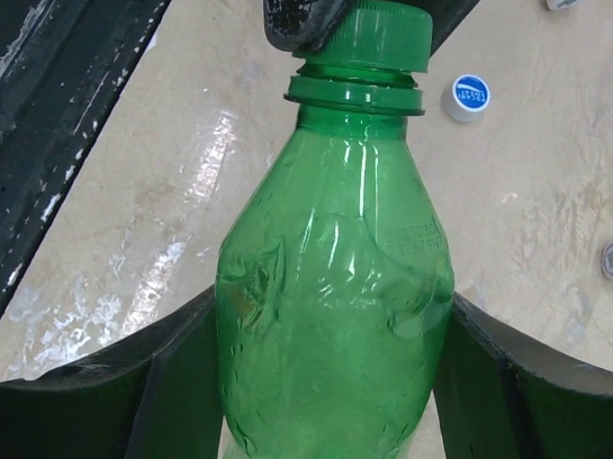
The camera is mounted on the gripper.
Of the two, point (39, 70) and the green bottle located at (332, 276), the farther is point (39, 70).
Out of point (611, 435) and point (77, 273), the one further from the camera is point (77, 273).
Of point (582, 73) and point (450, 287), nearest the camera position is point (450, 287).
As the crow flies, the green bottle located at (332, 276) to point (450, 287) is 3.5 centimetres.
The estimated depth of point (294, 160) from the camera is 9.9 centimetres.
